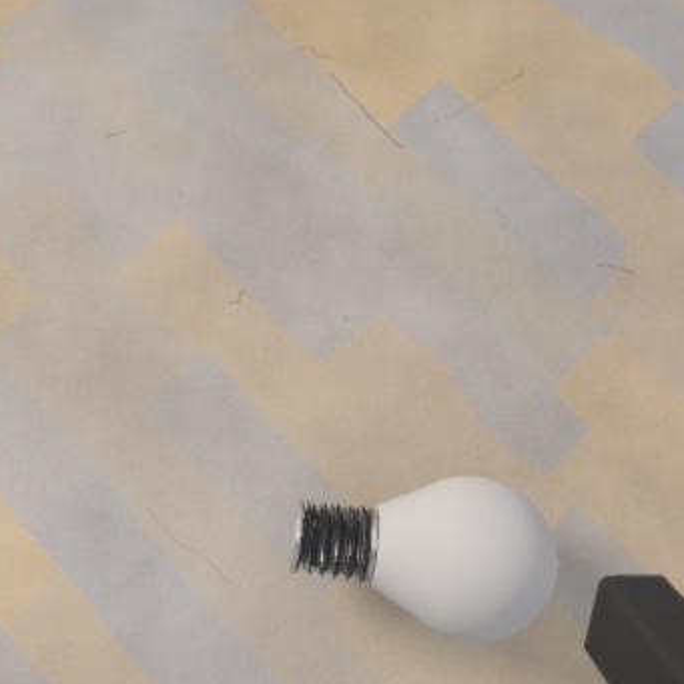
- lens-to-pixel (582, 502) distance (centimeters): 16.7
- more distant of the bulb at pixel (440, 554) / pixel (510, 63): pixel (510, 63)
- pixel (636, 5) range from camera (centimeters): 20.8
